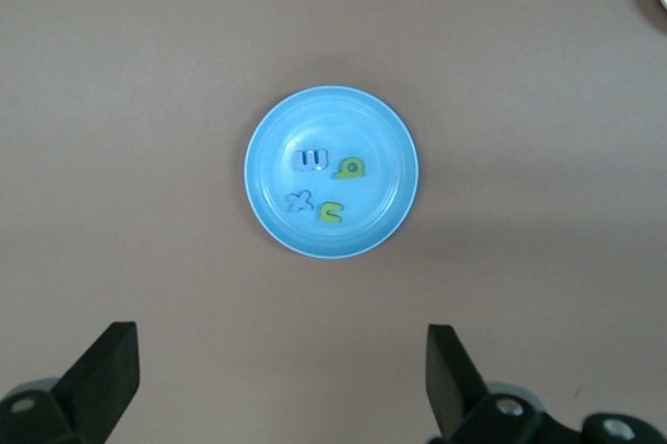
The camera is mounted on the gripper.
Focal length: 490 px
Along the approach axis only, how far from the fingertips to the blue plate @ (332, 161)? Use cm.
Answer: around 42.2 cm
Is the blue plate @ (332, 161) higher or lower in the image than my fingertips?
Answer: higher
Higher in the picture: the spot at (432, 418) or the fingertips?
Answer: the fingertips
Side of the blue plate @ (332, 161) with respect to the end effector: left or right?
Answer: right
